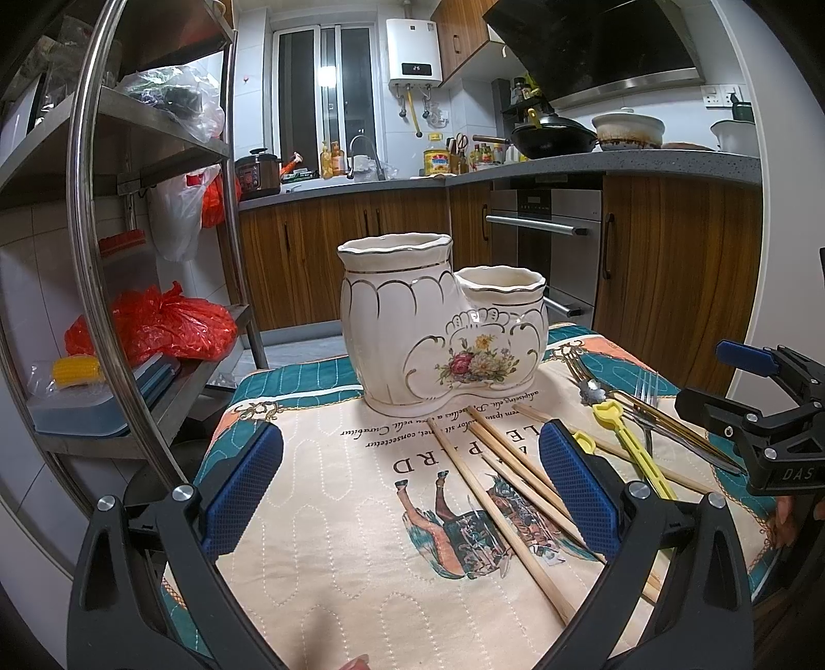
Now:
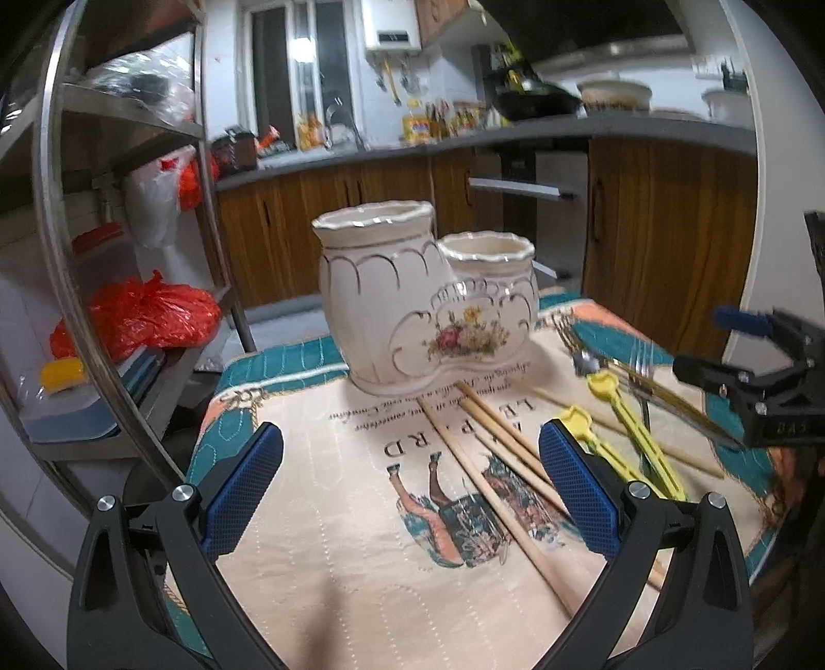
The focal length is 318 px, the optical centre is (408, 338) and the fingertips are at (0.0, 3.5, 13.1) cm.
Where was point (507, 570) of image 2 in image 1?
[507, 583]
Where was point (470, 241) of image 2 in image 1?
[485, 273]
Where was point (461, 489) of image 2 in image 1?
[466, 506]
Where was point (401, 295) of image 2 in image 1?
[417, 320]
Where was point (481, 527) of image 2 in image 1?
[483, 542]
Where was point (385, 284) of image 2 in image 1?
[403, 308]
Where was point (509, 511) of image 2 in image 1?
[511, 527]
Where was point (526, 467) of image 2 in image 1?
[530, 488]
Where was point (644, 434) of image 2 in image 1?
[646, 459]
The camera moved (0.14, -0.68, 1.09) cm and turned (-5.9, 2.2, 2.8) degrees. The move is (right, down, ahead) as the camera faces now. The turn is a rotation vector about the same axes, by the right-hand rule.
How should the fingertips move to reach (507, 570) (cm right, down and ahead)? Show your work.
Same point in image 1: (507, 583)
Lens distortion: too large to triangulate
Depth ≈ 11.5 cm
Right of the camera ≈ 4.6 cm
Down from the camera ≈ 11.0 cm
From the fingertips = (right, down, depth) − fingertips = (4.6, 11.0, 11.5) − (0.0, 3.5, 13.1) = (4.6, 7.5, -1.6) cm
If I closed now, would that point be between the fingertips? no
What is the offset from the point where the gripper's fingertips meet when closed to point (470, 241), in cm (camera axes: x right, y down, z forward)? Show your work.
Same point in image 1: (485, 273)
Lens distortion: small
Corrected for the turn = (485, 273) rotated by (5.9, -2.2, -2.8) degrees = (470, 235)
Parallax in y = 235 − 241 = -6 px, too small to triangulate
Depth ≈ 26.4 cm
Right of the camera ≈ 5.4 cm
Down from the camera ≈ -8.4 cm
From the fingertips = (right, down, depth) − fingertips = (5.4, -8.4, 26.4) − (0.0, 3.5, 13.1) = (5.4, -11.9, 13.3) cm
If I closed now, would that point be between the fingertips? no
